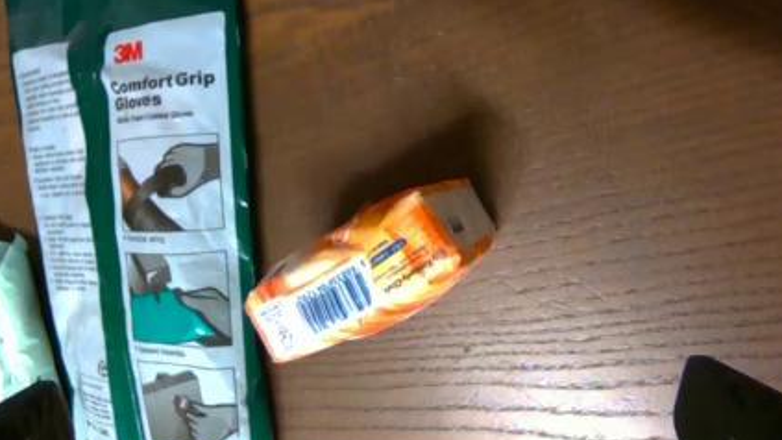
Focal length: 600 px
Query: Dragging both straight at the camera, does the small orange packet at 383,267 reach it before the long dark green pouch? Format: JSON
Result: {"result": "yes"}
Query: Scanning this photo from top to bottom, which do you reach first, the small orange packet at 383,267 or the long dark green pouch? Format: JSON
Result: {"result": "the long dark green pouch"}
Query: If an editor dragged the two together until they overlapped, respecting occlusion by depth, which of the small orange packet at 383,267 or the long dark green pouch would get covered? Format: JSON
Result: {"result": "the long dark green pouch"}
Query: Nudging the long dark green pouch so it sits nearer the image's vertical centre line means moving it which way, right or left? Format: JSON
Result: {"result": "right"}
Query: If the long dark green pouch and the small orange packet at 383,267 were packed into a tray keeping their left-to-right order from the photo, which end would the long dark green pouch go in, right or left? Format: JSON
Result: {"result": "left"}
Query: Would a line sliding down from the top of the photo reach the small orange packet at 383,267 before the long dark green pouch? Format: JSON
Result: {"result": "no"}
